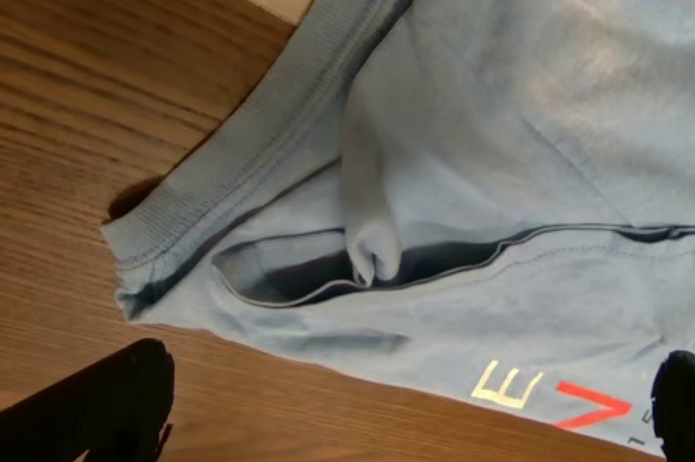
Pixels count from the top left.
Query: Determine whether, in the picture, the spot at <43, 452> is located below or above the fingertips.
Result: below
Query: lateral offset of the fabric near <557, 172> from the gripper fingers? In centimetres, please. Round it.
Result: 5 centimeters to the right
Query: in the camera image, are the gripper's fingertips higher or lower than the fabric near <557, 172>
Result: lower
